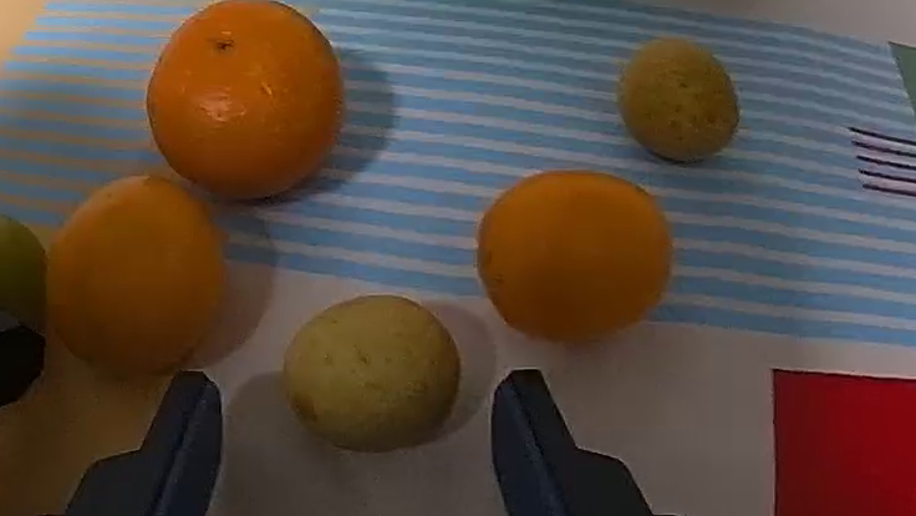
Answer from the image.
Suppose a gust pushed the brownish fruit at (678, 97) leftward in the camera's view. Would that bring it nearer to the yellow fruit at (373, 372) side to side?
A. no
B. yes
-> B
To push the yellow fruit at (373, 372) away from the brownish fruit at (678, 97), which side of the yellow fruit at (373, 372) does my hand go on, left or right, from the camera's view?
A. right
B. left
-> A
